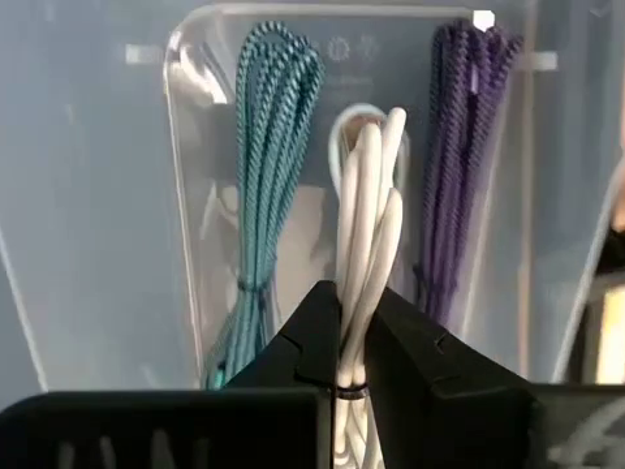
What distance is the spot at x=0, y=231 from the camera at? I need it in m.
Roughly 0.194 m.
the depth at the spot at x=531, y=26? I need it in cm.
Close to 15.1 cm.
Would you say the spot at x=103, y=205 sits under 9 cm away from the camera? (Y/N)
N
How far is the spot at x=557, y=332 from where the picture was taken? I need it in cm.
Somewhere near 17.1 cm.
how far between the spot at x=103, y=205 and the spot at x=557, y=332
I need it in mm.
About 200 mm, straight-line.
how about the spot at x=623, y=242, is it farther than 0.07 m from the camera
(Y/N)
Y
